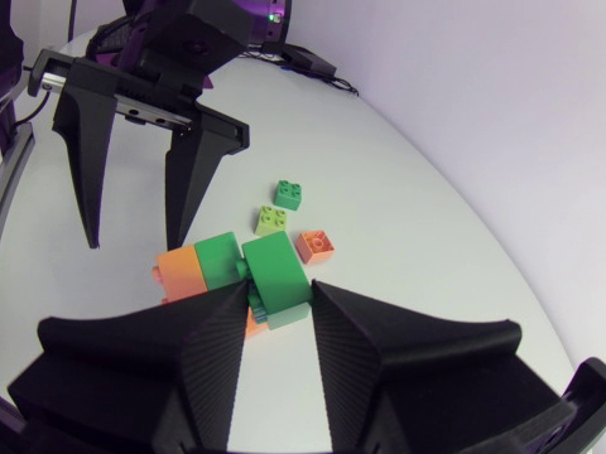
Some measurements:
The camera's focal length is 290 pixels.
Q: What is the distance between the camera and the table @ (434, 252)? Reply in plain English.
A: It's roughly 43.2 cm from the lens.
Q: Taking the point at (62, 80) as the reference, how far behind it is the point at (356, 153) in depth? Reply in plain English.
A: Just about 46.9 cm.
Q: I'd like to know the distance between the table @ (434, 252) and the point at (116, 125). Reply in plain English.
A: Around 54.6 cm.
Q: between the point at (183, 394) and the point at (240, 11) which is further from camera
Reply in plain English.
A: The point at (240, 11), I'd say.
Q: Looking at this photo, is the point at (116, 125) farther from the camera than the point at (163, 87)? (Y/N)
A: Y.
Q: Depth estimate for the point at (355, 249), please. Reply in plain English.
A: I'd estimate 36.8 cm.
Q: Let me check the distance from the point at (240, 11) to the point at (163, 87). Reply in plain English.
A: Straight line: 6.1 cm.
